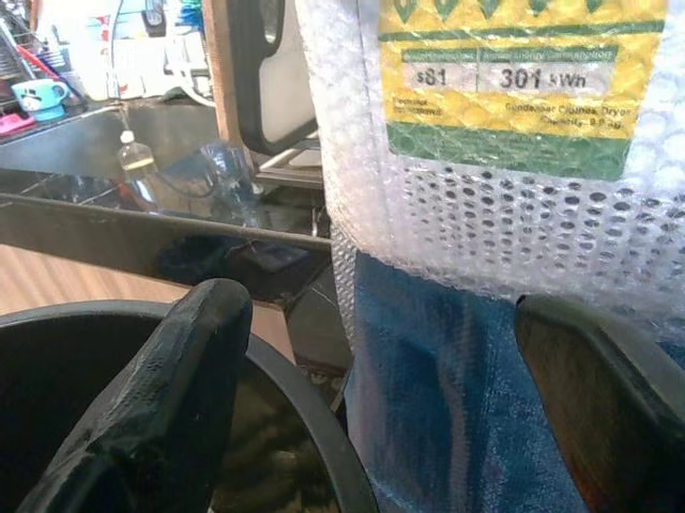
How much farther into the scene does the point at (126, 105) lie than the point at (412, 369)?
731 mm
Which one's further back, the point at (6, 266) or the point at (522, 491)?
the point at (6, 266)
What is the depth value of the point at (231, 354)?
83 mm
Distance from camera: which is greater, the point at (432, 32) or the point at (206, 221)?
the point at (206, 221)
